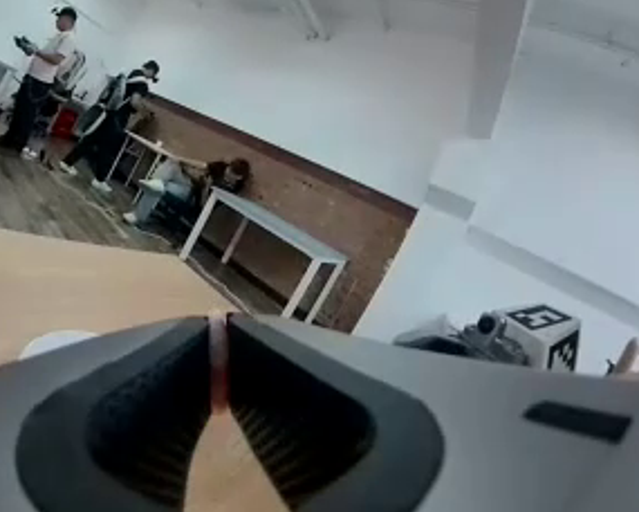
camera to the point at 469,320 distance pls Approximately 9.6 feet.
Which object lies further away from the lens, the point at 16,194 or the point at 7,93? The point at 7,93.
Which has the lower depth value, the point at 494,113 or the point at 265,218? The point at 494,113.
Give me the depth of the point at 28,117. Approximately 7.3 feet.
What depth does the camera see the point at 315,50 at? Approximately 11.0 feet.
